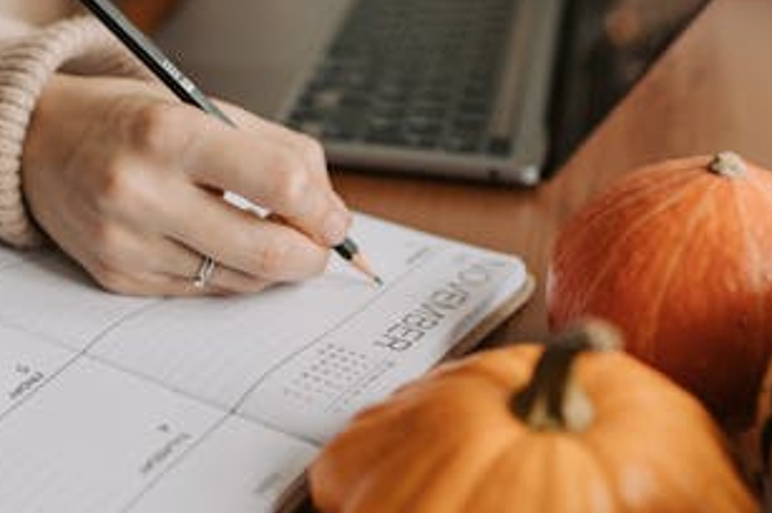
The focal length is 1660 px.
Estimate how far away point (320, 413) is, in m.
0.53
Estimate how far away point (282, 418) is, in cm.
53.1
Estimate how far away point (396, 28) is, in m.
0.82
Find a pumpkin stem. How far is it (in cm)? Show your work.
Pixel: (556, 380)
Edges: (534, 428), (599, 323)
Apparent size = √((599 − 534)² + (428 − 323)²) = 123 px
Physical size ≈ 3.2 cm
Depth = focal length × physical size ÷ apparent size = 1660 × 3.2 ÷ 123 = 43.2 cm
